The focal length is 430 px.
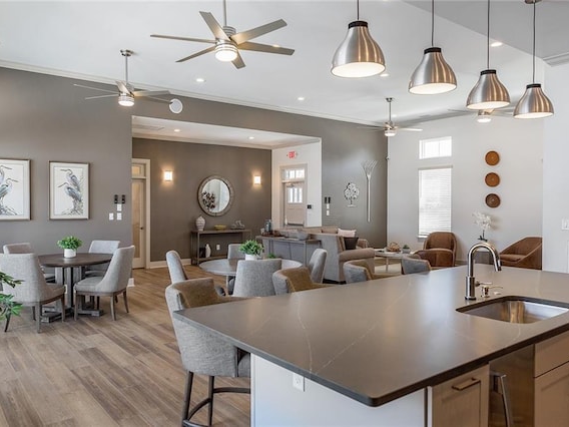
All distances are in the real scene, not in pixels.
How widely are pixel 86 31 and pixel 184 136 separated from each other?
471 centimetres

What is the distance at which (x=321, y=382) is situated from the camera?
1.22 metres

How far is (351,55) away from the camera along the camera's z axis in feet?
7.10

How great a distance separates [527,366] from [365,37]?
5.50 ft

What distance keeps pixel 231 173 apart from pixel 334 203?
2.66 metres

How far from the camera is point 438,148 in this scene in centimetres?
984

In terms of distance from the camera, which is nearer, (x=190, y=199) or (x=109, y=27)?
(x=109, y=27)

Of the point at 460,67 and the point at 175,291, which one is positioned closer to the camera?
the point at 175,291

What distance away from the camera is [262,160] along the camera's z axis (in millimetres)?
11253

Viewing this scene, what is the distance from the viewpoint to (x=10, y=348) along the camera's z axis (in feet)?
13.3

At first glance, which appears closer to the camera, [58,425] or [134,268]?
[58,425]

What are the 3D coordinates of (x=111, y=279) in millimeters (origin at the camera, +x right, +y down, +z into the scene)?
(-2030, 771, 4939)

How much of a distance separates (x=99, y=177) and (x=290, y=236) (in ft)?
11.6

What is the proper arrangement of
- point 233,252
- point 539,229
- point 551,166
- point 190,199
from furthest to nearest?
point 190,199 → point 539,229 → point 233,252 → point 551,166

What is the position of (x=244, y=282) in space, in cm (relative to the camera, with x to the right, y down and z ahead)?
(-37, 65, 400)

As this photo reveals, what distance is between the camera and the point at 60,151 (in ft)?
20.6

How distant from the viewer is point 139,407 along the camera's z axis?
9.50 ft

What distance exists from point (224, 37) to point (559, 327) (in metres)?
3.12

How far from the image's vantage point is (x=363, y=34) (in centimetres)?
219

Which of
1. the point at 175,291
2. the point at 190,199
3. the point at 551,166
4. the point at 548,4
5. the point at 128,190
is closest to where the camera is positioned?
the point at 175,291

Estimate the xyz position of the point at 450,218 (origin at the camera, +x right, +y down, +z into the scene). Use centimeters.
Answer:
(369, 10, 962)

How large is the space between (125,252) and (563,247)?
190 inches

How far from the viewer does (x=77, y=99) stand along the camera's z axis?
6.40 m
